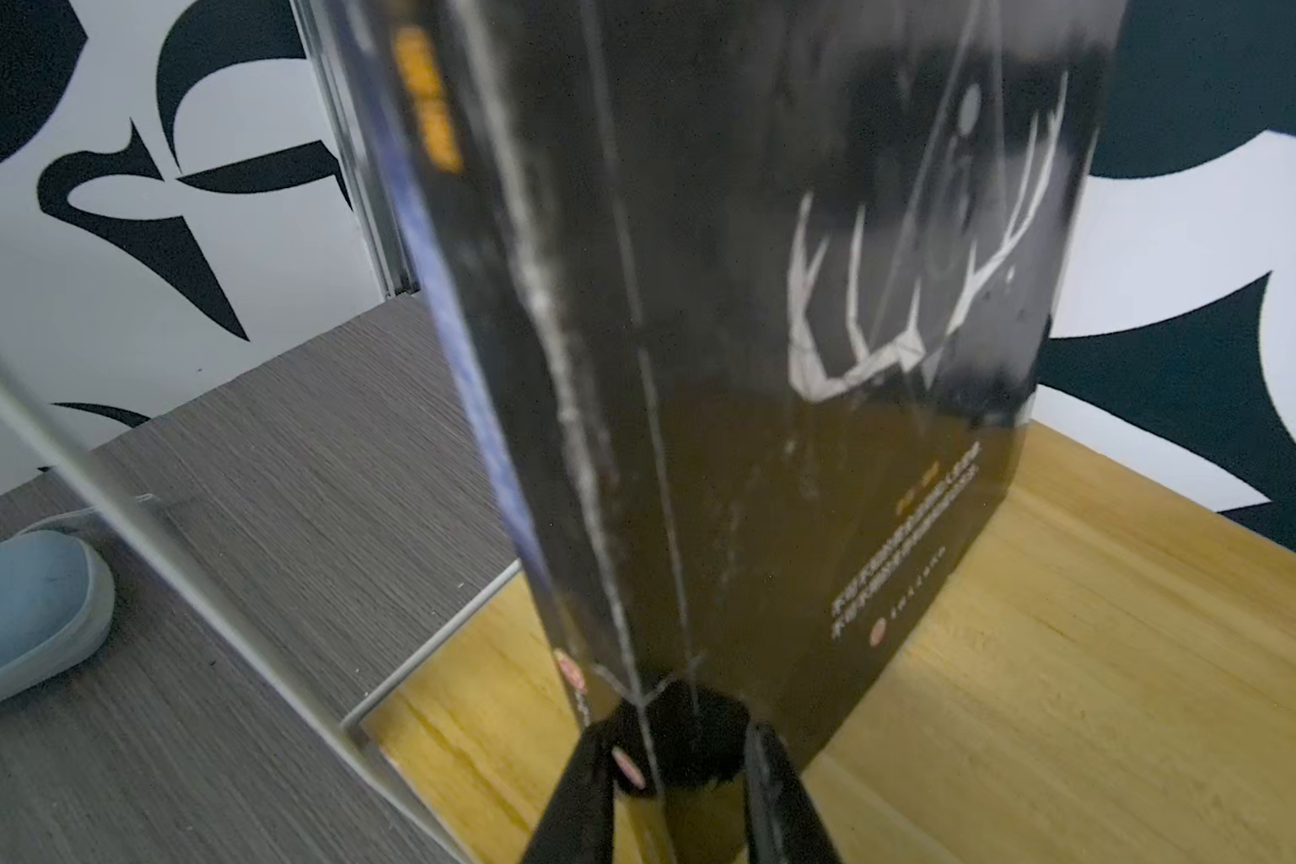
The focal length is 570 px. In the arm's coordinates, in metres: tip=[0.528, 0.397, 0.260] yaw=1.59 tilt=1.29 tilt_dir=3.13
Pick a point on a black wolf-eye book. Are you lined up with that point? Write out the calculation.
Black wolf-eye book: pixel (731, 146)
Where the gripper would land if lowered straight down: (684, 751)
Gap right in the image ≈ -0.003 m
Gap up in the image ≈ 0.025 m
Image right, in the arm's axes = (cos(yaw), sin(yaw)) = (cos(1.59), sin(1.59)) = (-0.019, 1.000)
Image up, in the arm's axes = (-sin(yaw), cos(yaw)) = (-1.000, -0.019)
Move = gap right × image right + gap up × image up = -0.003 × (-0.019, 1.000) + 0.025 × (-1.000, -0.019) = (-0.025, -0.003) m
Target = tip + move = (0.528, 0.397) + (-0.025, -0.003) = (0.503, 0.394) m
Distance to move = √((-0.025)² + (-0.003)²) = 0.025 m
Lined up (within 0.02 m)? 0.025 ≥ 0.02, so no
